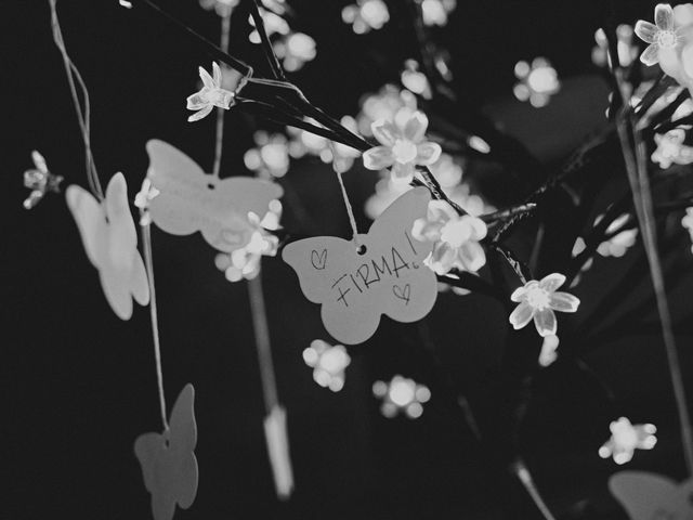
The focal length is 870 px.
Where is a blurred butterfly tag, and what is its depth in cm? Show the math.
Pixel: (368, 272)
Opposite edges: (313, 302), (431, 243)
Apparent span = √((431 - 313)² + (302 - 243)²) = 132 px
Physical span ≈ 6.7 cm
Distance = focal length × physical span / apparent span = 870 × 6.7 / 132 = 44.2 cm
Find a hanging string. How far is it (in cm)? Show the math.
Pixel: (153, 313)
Opposite edges: (144, 216), (166, 430)
Apparent span = √((166 - 144)² + (430 - 216)²) = 215 px
Physical span ≈ 12.4 cm
Distance = focal length × physical span / apparent span = 870 × 12.4 / 215 = 50.2 cm
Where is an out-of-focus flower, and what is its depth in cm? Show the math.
Pixel: (402, 146)
Opposite edges: (363, 159), (436, 143)
Apparent span = √((436 - 363)² + (159 - 143)²) = 75 px
Physical span ≈ 3.6 cm
Distance = focal length × physical span / apparent span = 870 × 3.6 / 75 = 41.8 cm
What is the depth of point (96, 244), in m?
0.452
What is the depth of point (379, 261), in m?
0.439
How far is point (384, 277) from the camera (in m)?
0.437
